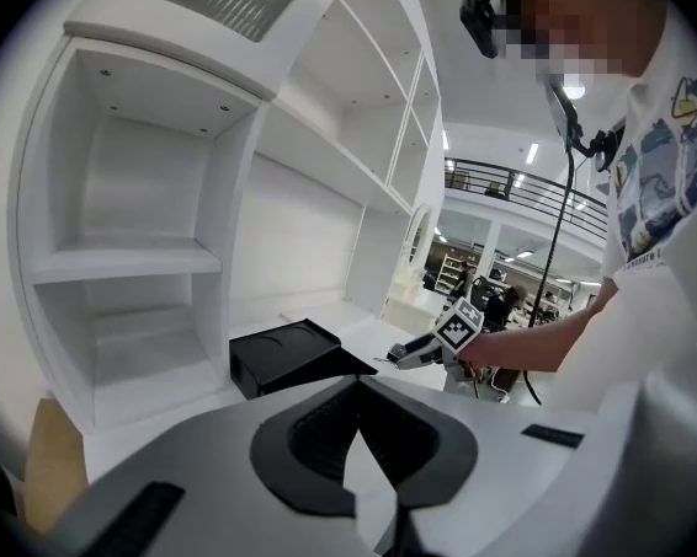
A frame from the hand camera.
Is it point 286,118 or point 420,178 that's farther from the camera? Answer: point 420,178
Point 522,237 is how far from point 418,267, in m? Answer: 3.428 metres
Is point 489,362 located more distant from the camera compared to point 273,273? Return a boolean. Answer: false
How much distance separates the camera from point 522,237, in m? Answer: 3.150 metres
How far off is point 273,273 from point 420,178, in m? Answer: 0.698 metres
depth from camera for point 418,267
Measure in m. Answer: 1.920 metres
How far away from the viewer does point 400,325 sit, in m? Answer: 1.371 metres
